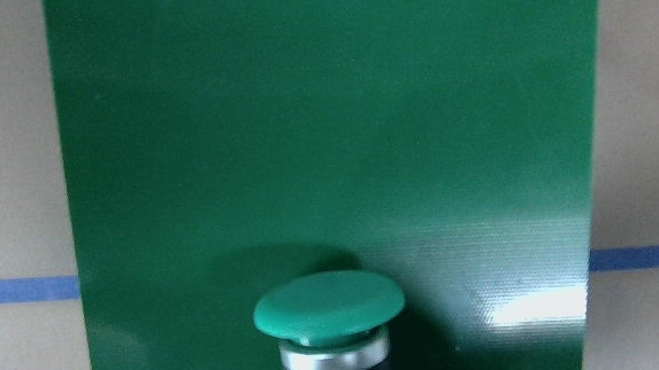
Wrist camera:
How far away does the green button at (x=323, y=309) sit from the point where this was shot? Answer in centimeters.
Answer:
About 14.0 centimeters from the camera.
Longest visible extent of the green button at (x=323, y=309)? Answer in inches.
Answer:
I make the green button at (x=323, y=309) about 1.6 inches.
